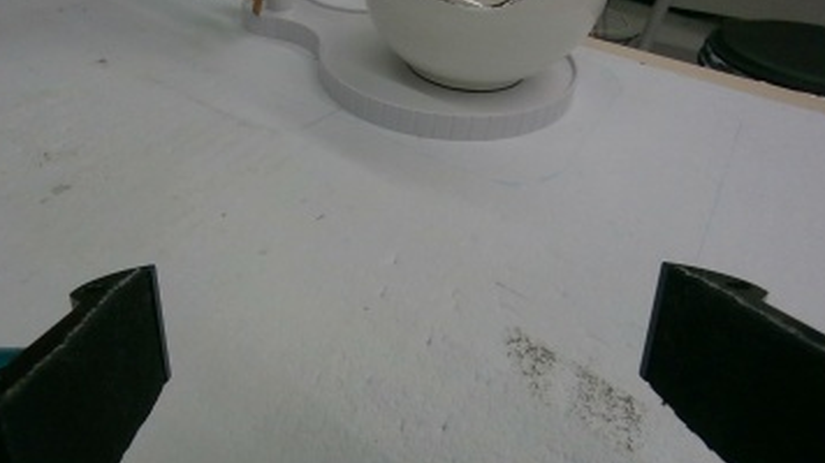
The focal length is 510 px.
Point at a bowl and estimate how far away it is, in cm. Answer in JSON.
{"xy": [478, 35], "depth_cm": 24.9}
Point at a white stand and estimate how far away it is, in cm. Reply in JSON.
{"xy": [369, 79], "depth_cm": 30.1}
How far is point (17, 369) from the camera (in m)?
0.059
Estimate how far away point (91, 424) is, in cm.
6.8
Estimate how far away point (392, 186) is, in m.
0.250
